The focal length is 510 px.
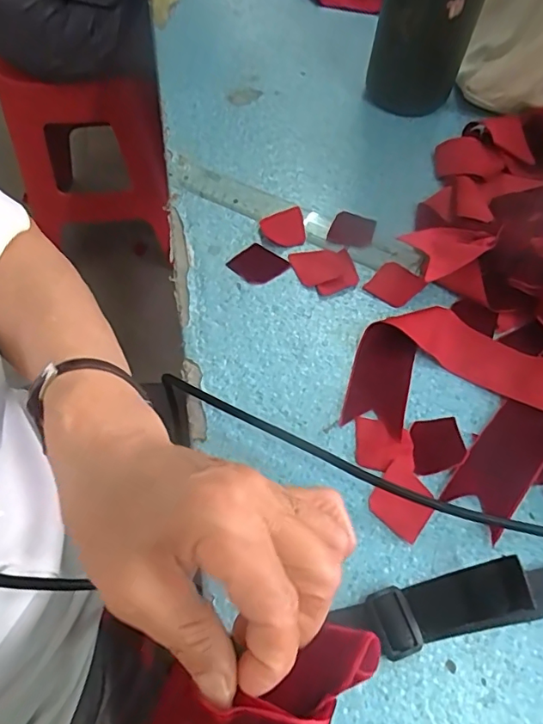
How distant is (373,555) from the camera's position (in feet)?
0.932

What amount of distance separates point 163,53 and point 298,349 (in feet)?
1.218

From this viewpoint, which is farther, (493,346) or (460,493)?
(493,346)

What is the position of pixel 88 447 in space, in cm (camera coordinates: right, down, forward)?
(-7.3, 3.4, 20.6)

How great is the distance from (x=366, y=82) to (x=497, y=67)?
11.9 cm

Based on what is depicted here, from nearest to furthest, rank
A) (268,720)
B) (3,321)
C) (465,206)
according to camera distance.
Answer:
(268,720), (3,321), (465,206)

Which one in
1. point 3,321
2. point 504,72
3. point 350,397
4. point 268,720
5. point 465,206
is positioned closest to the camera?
point 268,720

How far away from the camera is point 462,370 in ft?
1.132

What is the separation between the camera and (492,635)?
0.873 ft

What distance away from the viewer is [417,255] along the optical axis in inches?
15.65

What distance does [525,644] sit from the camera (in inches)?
10.42

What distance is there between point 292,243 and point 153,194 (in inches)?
30.73

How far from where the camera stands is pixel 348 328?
35.9cm

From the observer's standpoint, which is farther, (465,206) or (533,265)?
(465,206)

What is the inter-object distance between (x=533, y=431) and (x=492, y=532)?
2.89 inches

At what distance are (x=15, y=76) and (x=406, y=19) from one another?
0.773m

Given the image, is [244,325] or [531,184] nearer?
[244,325]

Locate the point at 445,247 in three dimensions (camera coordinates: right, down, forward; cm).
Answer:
(12.2, -8.0, 36.0)

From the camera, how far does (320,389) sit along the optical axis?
33.4 centimetres

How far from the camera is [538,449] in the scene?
1.027 feet

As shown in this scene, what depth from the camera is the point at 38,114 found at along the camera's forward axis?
94.8cm

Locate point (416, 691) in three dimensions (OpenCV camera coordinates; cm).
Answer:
(7.1, 16.2, 25.2)

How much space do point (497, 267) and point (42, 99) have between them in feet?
2.987
